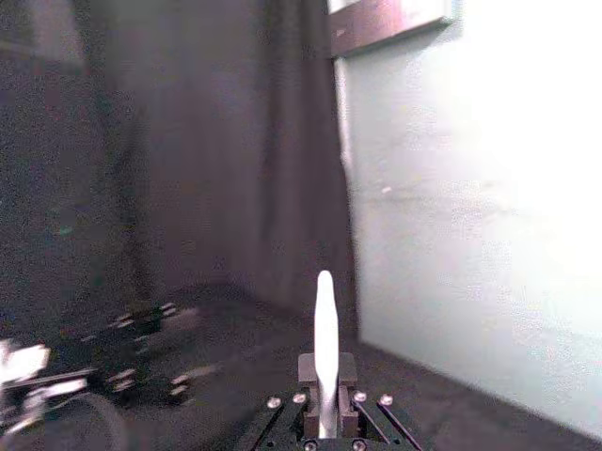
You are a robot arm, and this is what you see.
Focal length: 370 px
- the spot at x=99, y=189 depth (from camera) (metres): 0.706
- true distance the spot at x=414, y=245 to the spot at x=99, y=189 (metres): 0.647
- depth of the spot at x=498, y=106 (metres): 0.622
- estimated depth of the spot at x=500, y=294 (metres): 0.676
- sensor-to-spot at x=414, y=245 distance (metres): 0.797
